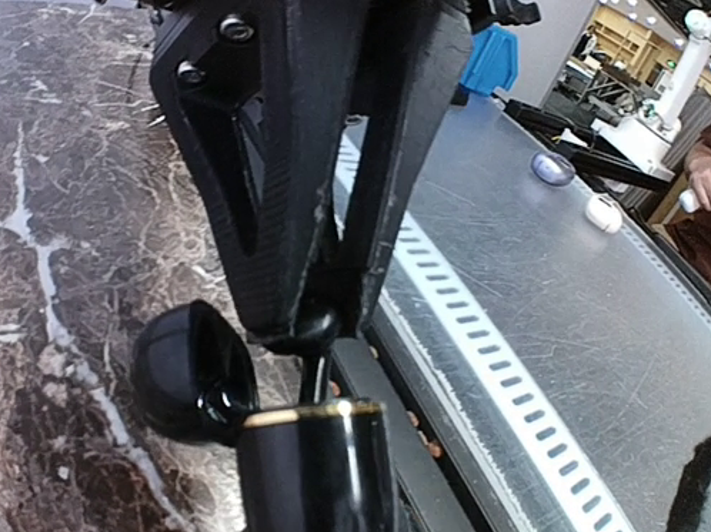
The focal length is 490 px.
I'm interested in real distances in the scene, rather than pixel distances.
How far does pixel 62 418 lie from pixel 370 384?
0.13 meters

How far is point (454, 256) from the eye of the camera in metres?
0.31

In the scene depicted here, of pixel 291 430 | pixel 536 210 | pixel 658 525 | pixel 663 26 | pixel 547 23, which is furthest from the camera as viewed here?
pixel 663 26

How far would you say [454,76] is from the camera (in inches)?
4.28

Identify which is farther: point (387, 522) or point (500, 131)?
point (500, 131)

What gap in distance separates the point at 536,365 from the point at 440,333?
0.06m

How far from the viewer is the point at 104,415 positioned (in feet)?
0.48

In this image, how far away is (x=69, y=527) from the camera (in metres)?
0.12

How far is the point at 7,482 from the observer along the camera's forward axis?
11.4cm

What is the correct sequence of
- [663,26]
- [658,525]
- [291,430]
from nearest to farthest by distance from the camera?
[291,430], [658,525], [663,26]

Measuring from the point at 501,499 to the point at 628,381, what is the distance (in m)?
0.16

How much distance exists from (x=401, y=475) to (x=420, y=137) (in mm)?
134

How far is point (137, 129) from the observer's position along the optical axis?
0.949 feet

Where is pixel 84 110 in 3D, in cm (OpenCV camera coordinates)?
(-18.0, -10.5, 28.3)

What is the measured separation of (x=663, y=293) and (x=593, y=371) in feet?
0.75

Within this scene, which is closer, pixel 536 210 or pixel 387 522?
pixel 387 522

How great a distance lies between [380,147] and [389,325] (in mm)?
152

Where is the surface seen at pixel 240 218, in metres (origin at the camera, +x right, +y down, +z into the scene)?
(-0.024, -0.010, 0.102)

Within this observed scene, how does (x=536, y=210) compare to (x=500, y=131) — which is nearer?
(x=536, y=210)

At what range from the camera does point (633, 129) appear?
791 mm

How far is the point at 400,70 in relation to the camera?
0.327ft

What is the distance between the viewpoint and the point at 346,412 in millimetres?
62

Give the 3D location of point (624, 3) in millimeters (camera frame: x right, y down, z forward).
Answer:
(3371, -3213, 4845)
